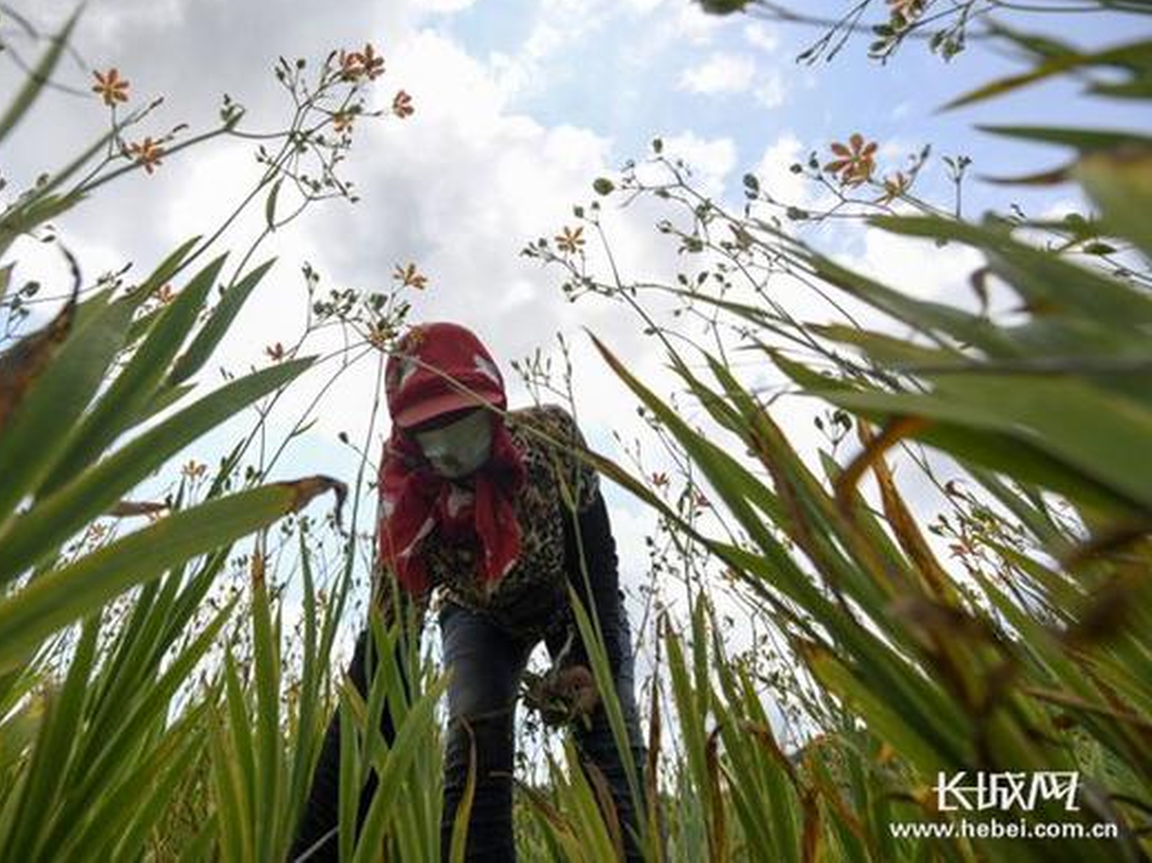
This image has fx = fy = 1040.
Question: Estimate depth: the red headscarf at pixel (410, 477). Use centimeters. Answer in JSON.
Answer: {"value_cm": 207.9}

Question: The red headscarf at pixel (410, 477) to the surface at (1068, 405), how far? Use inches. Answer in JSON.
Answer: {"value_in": 66.5}

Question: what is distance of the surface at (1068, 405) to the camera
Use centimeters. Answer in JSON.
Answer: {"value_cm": 42.8}

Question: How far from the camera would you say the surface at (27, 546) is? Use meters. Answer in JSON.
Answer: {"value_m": 0.525}

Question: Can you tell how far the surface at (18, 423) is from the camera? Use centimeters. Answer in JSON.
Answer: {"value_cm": 51.9}

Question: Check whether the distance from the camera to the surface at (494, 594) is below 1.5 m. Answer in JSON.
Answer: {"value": false}

